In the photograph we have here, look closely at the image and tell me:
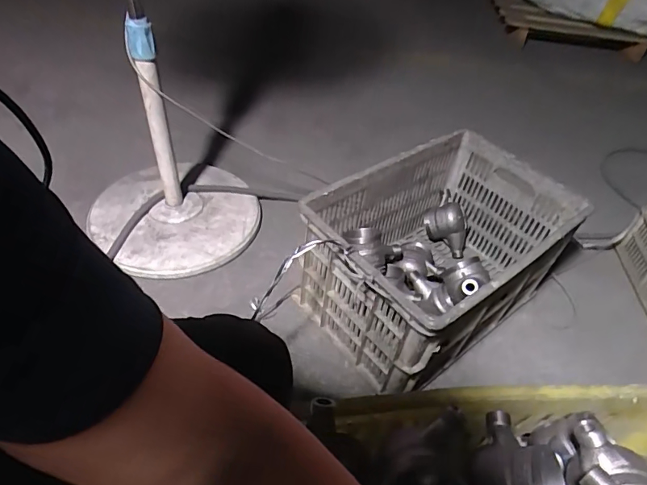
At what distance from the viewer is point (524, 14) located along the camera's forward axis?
1.535 meters

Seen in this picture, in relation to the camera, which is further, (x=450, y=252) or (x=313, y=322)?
(x=450, y=252)

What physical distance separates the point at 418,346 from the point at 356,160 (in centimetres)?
98.2

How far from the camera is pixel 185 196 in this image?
1.045 m

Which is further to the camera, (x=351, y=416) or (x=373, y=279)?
(x=373, y=279)

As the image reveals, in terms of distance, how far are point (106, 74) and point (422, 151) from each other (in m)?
0.842

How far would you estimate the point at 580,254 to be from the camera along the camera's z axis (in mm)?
1089

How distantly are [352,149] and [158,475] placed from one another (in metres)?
1.386

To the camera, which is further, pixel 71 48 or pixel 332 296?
pixel 71 48

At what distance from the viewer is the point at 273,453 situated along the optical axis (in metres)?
0.254

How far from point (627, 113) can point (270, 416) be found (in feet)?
5.662

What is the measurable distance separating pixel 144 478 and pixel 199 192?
0.892 meters

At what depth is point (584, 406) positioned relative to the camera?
1.665 ft

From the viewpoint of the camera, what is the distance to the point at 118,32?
1.008 metres

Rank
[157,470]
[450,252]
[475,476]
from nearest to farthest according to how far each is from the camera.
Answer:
[157,470]
[475,476]
[450,252]

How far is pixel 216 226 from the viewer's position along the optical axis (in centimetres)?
101.9

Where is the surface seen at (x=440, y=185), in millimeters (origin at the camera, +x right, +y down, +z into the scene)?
(261, -127, 1005)

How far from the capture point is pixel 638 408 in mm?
535

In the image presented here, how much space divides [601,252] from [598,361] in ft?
0.992

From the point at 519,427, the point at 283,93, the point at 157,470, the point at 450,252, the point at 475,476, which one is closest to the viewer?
the point at 157,470

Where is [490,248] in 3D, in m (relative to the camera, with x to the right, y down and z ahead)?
(0.384, 0.014, 1.029)

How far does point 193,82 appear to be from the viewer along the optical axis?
1304mm

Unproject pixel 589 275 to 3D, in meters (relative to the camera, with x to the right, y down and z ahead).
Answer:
(0.624, 0.077, 1.053)
